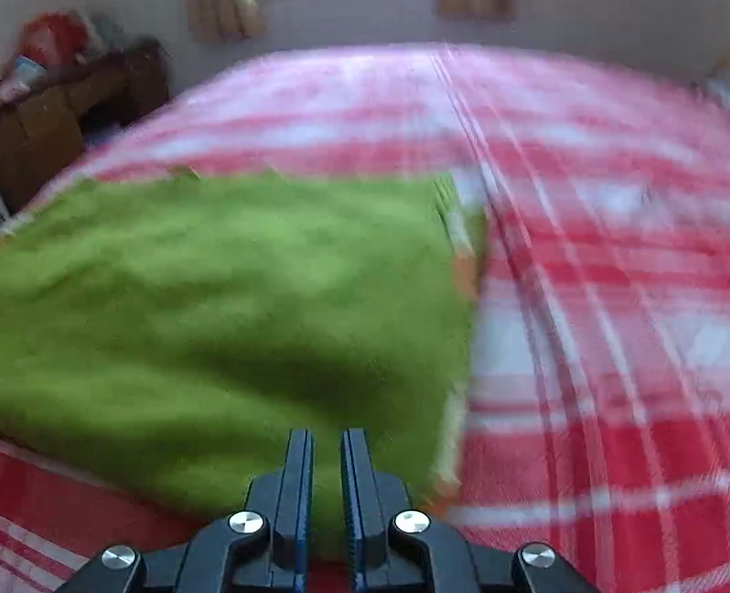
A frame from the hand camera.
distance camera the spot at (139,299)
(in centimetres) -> 20.2cm
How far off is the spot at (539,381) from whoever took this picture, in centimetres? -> 16.7cm
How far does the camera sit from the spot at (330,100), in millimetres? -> 579mm
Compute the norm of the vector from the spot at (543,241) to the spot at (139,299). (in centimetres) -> 24.7cm
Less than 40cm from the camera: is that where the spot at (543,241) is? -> yes
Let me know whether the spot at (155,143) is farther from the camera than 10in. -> yes
